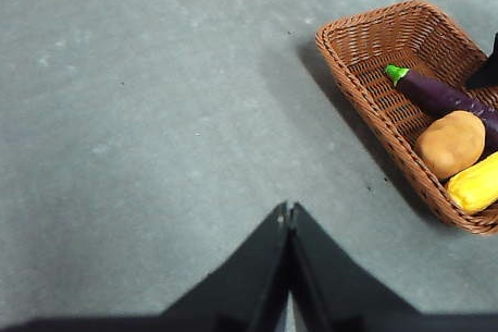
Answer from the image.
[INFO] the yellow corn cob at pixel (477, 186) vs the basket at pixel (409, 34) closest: yellow corn cob
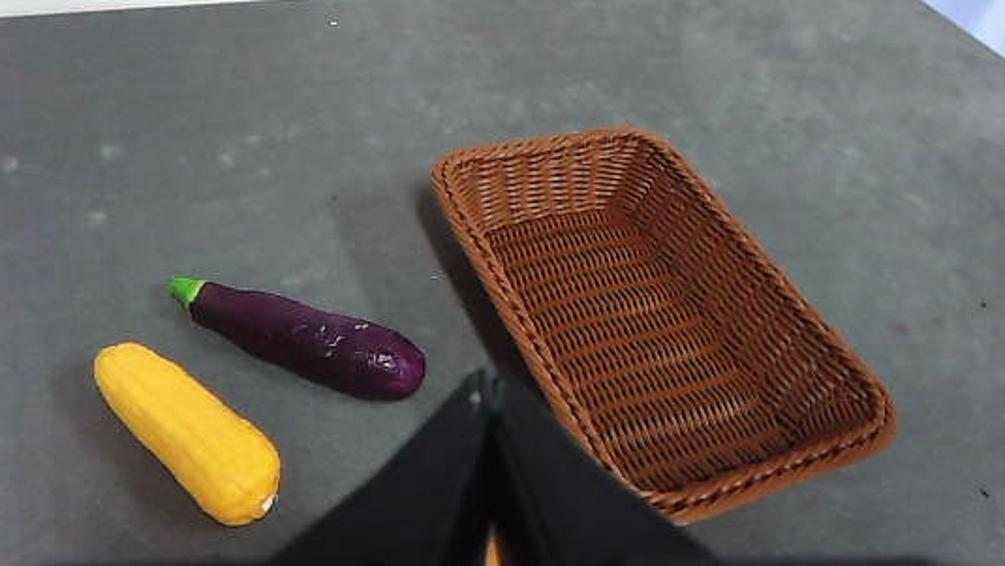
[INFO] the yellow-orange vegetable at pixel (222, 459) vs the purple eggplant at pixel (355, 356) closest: yellow-orange vegetable
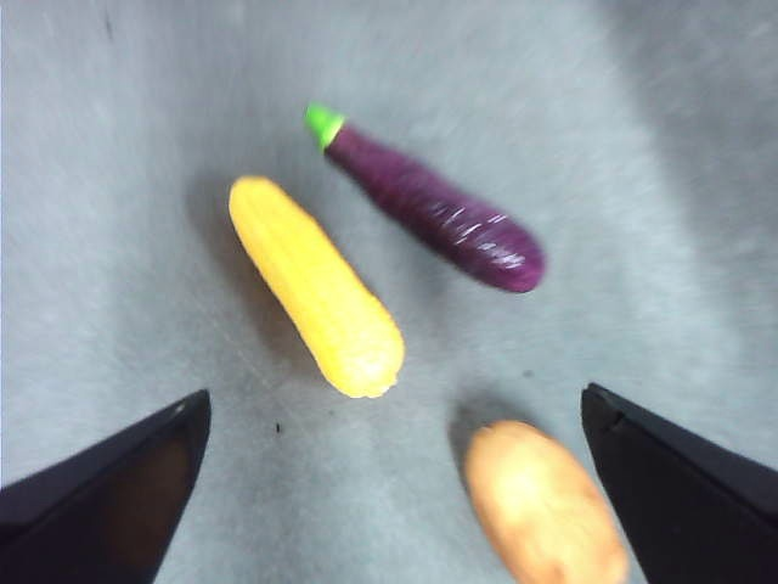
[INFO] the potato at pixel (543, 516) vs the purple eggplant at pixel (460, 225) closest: potato
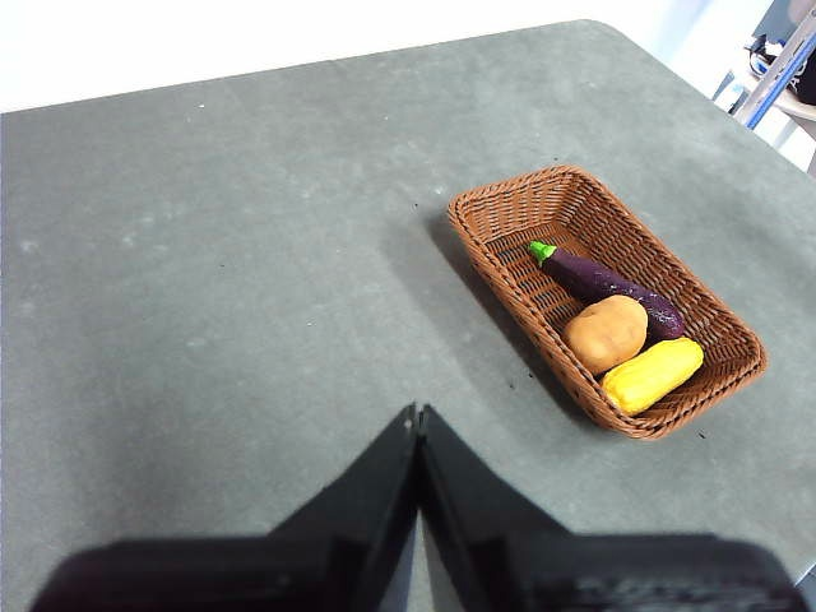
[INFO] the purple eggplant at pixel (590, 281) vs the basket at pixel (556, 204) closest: purple eggplant
